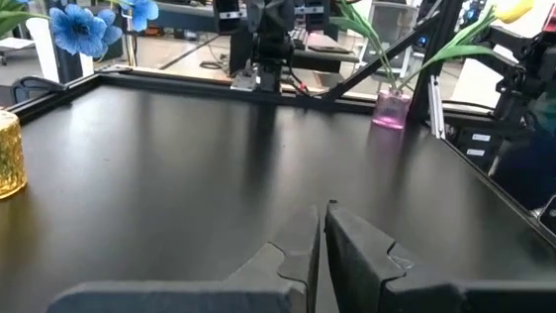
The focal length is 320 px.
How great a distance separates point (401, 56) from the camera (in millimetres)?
719

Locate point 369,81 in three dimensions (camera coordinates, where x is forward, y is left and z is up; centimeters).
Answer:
(72.8, -21.1, 17.2)

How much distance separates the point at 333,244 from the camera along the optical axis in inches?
3.48

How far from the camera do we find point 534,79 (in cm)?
70.6

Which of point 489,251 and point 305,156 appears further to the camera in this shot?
point 305,156

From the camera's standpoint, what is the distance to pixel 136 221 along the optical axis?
1.083ft

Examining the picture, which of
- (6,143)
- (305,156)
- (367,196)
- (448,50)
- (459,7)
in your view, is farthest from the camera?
(459,7)

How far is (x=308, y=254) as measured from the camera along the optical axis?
0.222 feet

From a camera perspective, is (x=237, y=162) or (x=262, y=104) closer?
(x=237, y=162)

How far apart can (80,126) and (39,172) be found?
5.67 inches

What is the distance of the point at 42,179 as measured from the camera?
37.8 cm

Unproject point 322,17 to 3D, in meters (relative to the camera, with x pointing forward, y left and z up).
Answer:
(0.520, -0.072, 0.227)

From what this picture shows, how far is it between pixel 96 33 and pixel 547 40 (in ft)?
2.83

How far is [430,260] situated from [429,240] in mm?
33

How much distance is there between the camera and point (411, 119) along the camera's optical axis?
2.451 ft

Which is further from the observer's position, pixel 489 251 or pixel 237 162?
pixel 237 162

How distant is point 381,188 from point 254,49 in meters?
0.42

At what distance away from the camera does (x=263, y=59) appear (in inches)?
27.72

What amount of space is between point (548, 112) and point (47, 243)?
3.233ft

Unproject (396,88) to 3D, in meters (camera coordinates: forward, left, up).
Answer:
(0.677, -0.255, 0.146)

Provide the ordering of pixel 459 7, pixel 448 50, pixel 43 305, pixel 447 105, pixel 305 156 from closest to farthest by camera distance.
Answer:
pixel 43 305 < pixel 305 156 < pixel 448 50 < pixel 459 7 < pixel 447 105

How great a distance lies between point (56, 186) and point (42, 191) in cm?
1.4

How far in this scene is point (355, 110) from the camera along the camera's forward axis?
74.9 centimetres
